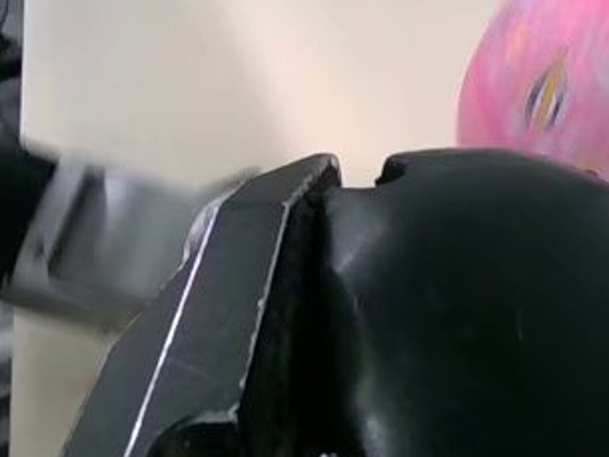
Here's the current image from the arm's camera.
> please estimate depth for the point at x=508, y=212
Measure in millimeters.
Depth: 77 mm.
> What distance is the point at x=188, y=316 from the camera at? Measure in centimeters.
Depth: 6.8 cm.
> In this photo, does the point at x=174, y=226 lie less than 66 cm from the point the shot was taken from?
yes
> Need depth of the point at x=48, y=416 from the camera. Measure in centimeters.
Its depth is about 36.9 cm.
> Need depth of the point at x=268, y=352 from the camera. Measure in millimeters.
It's 68 mm away.
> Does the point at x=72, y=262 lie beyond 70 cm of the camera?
no
